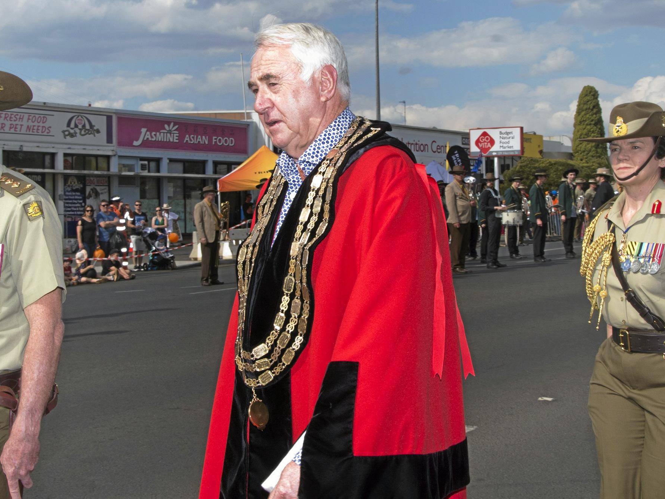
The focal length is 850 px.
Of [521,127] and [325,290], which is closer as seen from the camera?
[325,290]

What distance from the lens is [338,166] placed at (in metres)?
2.02

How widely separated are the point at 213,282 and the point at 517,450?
10.7 meters

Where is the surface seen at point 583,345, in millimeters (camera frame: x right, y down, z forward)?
(2481, 952, 8367)

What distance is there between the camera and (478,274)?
51.0ft

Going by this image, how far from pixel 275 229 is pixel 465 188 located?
15.2m

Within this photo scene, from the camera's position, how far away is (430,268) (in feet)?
6.31

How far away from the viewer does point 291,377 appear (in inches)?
79.4

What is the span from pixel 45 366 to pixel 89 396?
4.30m

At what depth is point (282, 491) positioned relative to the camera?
1.79 metres

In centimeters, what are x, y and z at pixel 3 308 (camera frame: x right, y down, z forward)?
(-102, 18, 267)

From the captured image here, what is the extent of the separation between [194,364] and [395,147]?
6.07 metres

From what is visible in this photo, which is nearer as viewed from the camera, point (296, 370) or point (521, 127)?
point (296, 370)

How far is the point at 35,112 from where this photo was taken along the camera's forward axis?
82.1 ft

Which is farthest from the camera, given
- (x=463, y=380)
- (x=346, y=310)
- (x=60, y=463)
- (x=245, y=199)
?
(x=245, y=199)

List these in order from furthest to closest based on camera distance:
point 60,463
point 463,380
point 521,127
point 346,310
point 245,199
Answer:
point 521,127
point 245,199
point 463,380
point 60,463
point 346,310

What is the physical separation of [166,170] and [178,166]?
2.79ft

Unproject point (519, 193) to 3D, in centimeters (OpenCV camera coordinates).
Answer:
(447, -134, 2029)

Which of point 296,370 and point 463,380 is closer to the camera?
point 296,370

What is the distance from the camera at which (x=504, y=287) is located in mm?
13371

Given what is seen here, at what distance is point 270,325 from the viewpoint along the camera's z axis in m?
2.02

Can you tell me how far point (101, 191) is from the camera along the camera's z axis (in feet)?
87.7

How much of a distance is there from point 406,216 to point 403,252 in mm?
92
